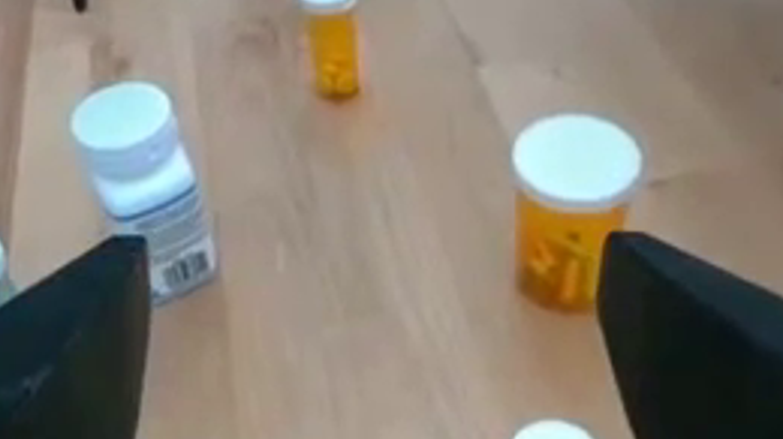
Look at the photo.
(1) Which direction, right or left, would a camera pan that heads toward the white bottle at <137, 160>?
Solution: Left.
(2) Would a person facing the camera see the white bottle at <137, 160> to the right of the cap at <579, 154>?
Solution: Yes.
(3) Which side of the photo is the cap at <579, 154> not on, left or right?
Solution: Left.
